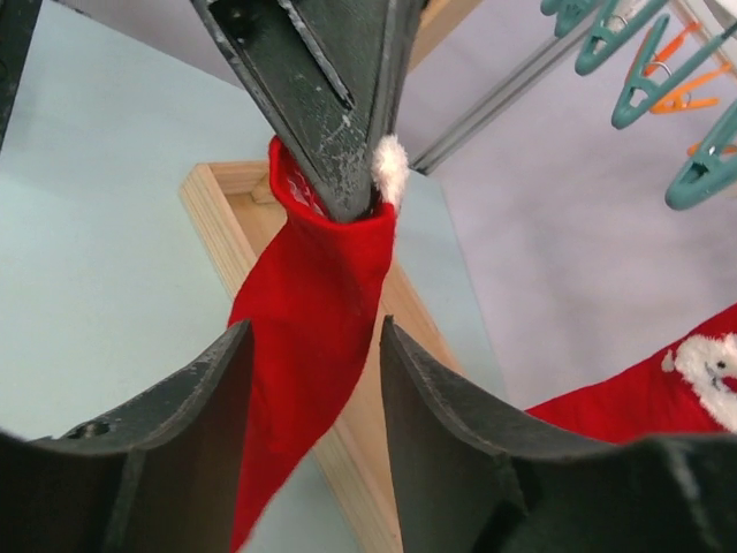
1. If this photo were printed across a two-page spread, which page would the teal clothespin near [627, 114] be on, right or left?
right
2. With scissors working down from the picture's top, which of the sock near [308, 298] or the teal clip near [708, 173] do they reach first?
the teal clip
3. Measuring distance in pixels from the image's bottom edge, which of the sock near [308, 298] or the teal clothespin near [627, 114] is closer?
the sock
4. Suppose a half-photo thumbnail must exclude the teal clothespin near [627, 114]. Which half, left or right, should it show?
left
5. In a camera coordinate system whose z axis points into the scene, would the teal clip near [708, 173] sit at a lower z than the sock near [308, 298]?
no
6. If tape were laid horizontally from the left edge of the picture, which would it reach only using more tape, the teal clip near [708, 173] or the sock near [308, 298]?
the teal clip
